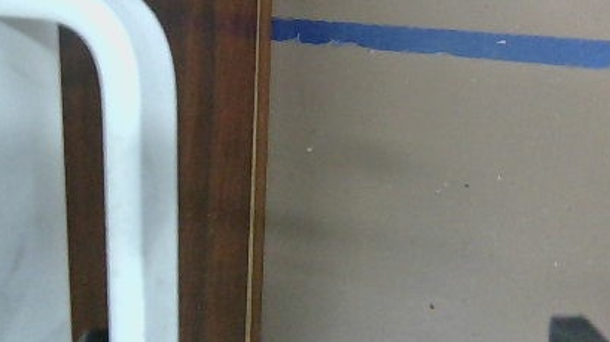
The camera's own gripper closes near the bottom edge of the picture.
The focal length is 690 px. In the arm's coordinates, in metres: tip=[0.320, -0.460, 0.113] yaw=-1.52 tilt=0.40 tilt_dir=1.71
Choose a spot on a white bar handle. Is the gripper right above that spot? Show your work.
White bar handle: at (139, 171)
Spot straight below the gripper: (429, 200)
Error right in the picture ≈ -0.021 m
Error up in the picture ≈ 0.048 m
Picture right, in the arm's axes = (cos(yaw), sin(yaw)) = (cos(-1.52), sin(-1.52)) = (0.051, -0.999)
Picture up, in the arm's axes = (-sin(yaw), cos(yaw)) = (0.999, 0.051)
Move = error right * picture right + error up * picture up = -0.021 * (0.051, -0.999) + 0.048 * (0.999, 0.051) = (0.047, 0.023) m
Goal = tip + move = (0.320, -0.460) + (0.047, 0.023) = (0.367, -0.437) m
Distance to move = sqrt(0.047^2 + 0.023^2) = 0.052 m
Lined up (within 0.02 m)? 0.052 >= 0.02, so no
